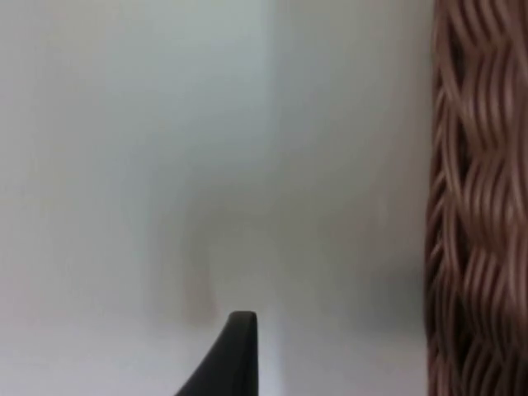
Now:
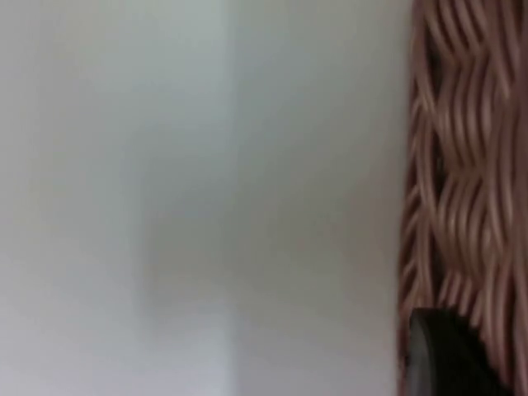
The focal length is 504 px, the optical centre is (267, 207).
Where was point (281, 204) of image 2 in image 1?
[328, 225]
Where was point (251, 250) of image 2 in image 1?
[298, 269]
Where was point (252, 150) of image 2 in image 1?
[303, 175]
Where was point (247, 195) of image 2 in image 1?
[297, 216]
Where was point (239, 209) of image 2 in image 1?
[289, 229]
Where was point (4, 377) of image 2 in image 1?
[69, 385]
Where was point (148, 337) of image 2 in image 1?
[202, 350]
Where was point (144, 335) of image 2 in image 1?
[199, 347]
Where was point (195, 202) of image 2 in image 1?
[249, 222]
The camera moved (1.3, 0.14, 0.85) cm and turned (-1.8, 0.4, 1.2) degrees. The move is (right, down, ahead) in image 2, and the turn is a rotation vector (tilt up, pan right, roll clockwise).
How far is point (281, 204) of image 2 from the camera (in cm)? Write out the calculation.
Same point in image 1: (328, 225)
Lens distortion: small
Without the rotation = (328, 225) rotated by (1.8, -0.4, -1.2) degrees = (325, 208)
Shift in x = 325 − 281 = 44 px
Pixels from centre = 325 − 267 = 58 px
Depth = (focal length × move right − pixels from centre × move ahead) ÷ shift = (504 × 1.3 − 58 × 0.85) ÷ 44 = (655.2 − 49.3) ÷ 44 = 605.9 ÷ 44 = 13.8 cm
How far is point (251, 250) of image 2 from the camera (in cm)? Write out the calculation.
Same point in image 1: (298, 269)
Lens distortion: small
Without the rotation = (298, 269) rotated by (1.8, -0.4, -1.2) degrees = (295, 252)
Shift in x = 295 − 251 = 44 px
Pixels from centre = 295 − 267 = 28 px
Depth = (focal length × move right − pixels from centre × move ahead) ÷ shift = (504 × 1.3 − 28 × 0.85) ÷ 44 = (655.2 − 23.8) ÷ 44 = 631.4 ÷ 44 = 14.3 cm
